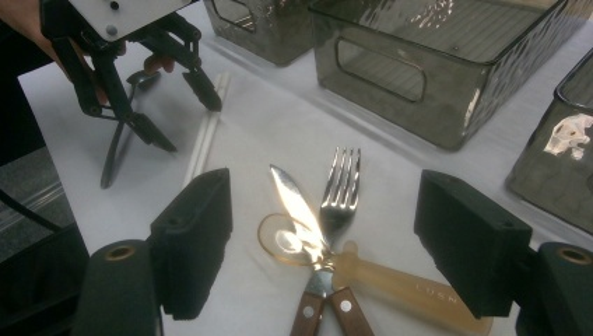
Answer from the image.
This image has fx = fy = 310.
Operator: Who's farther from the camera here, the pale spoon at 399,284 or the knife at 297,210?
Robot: knife
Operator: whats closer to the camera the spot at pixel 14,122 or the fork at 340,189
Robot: fork at 340,189
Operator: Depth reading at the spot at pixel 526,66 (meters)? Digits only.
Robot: 0.235
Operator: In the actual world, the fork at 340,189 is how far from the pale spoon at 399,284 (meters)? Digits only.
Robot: 0.079
